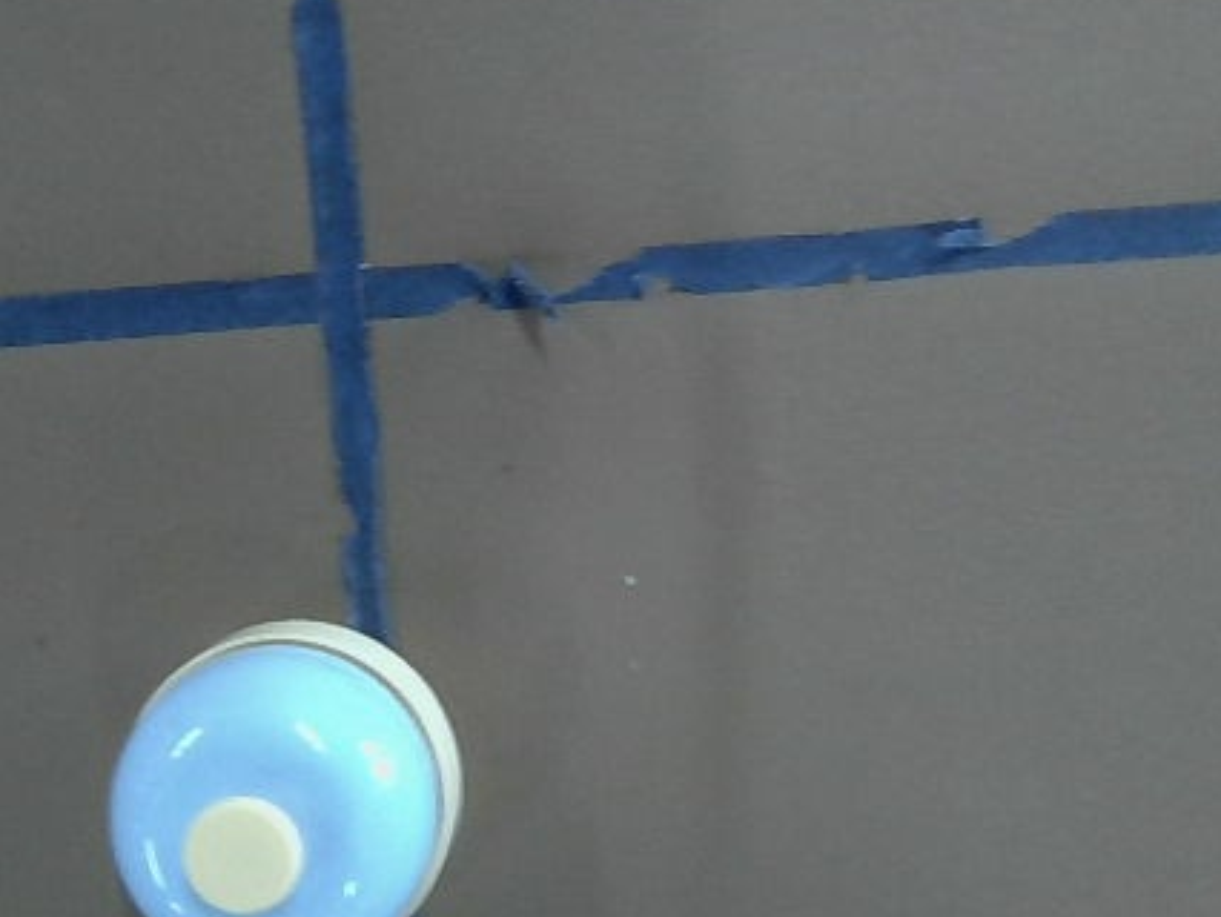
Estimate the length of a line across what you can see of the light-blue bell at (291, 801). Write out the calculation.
Physical size ≈ 6.0 cm
Endpoints: (136, 730), (440, 870)
Size in the image = √((440 - 136)² + (870 - 730)²) = 335 px
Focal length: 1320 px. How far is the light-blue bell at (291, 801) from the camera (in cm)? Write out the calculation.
Distance from the camera = focal length · physical size / size in the image = 1320 · 6.0 / 335 = 23.6 cm
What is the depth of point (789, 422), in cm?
25.7
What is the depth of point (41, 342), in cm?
26.2
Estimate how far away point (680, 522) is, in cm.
25.8
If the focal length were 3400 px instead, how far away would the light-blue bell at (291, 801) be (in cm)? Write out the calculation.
Distance from the camera = focal length · physical size / size in the image = 3400 · 6.0 / 335 = 60.9 cm
